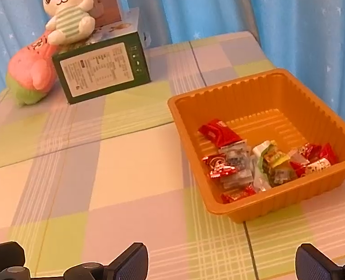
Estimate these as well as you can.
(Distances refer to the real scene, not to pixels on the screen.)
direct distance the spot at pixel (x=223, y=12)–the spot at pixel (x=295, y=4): 8.6 inches
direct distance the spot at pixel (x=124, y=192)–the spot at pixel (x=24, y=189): 8.1 inches
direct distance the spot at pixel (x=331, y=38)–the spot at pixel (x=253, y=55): 11.8 inches
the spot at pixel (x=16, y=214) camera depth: 20.7 inches
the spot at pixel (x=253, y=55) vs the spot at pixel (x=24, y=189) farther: The spot at pixel (x=253, y=55)
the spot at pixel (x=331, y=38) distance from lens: 35.1 inches
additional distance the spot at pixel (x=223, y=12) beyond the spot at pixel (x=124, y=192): 18.4 inches
